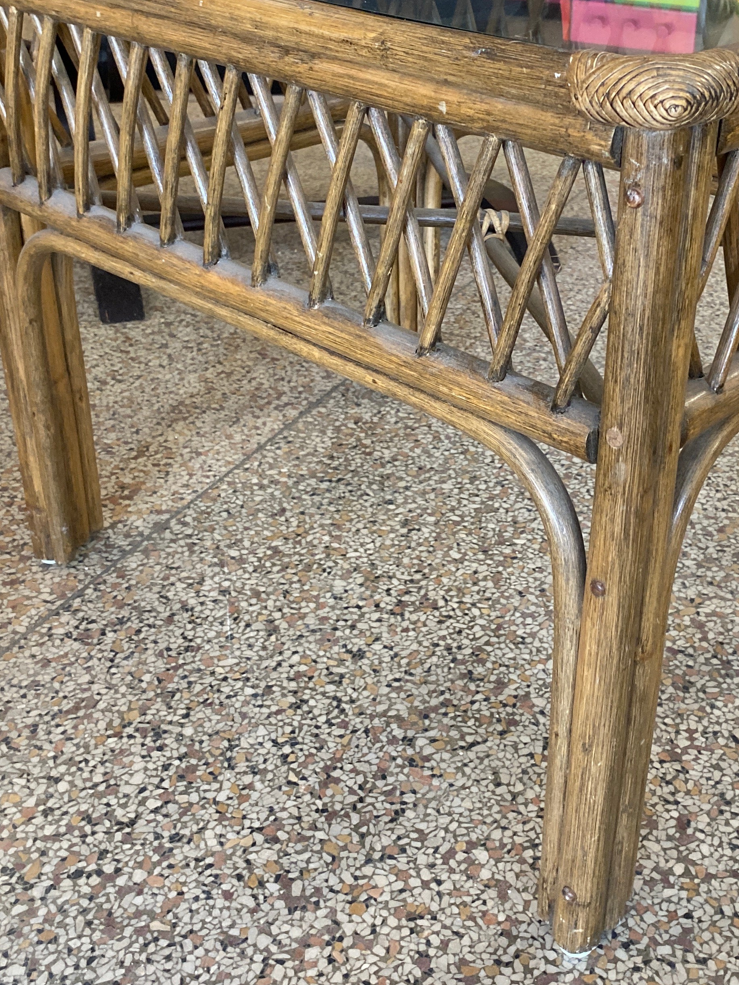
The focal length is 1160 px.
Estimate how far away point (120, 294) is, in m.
1.64
